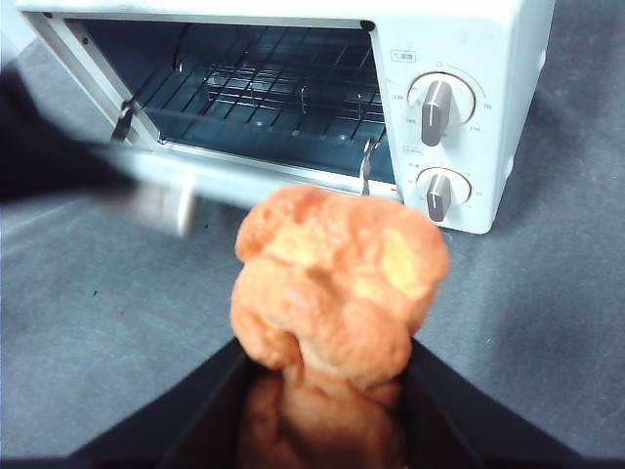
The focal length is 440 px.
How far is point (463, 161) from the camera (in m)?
0.272
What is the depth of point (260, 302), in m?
0.097
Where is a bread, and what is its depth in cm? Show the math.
Position in the image: (344, 271)
Endpoints: (233, 323), (410, 336)
Apparent size = √((410 - 233)² + (336 - 323)²) = 177 px
Physical size ≈ 4.1 cm
Depth = focal length · physical size / apparent size = 440 · 4.1 / 177 = 10.2 cm
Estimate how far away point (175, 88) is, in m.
0.466
